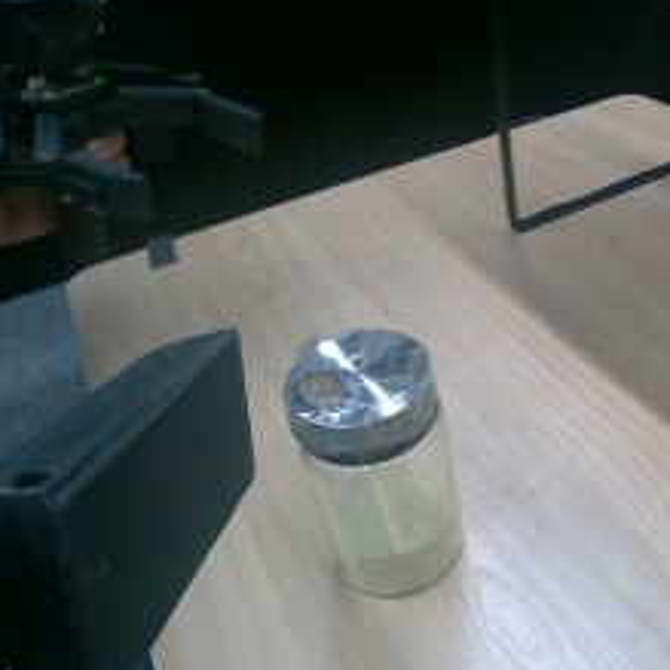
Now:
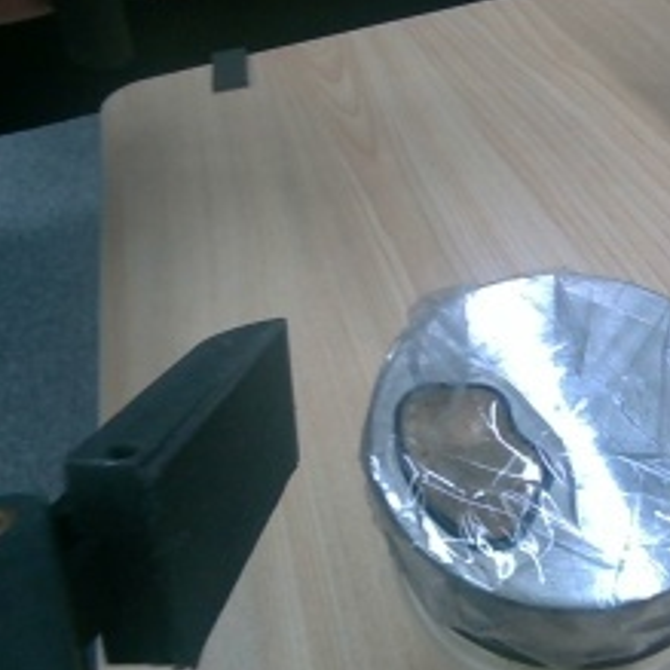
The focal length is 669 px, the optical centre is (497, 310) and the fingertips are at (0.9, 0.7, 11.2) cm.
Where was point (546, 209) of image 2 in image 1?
[389, 318]
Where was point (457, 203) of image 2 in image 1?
[331, 321]
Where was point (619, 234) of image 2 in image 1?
[435, 327]
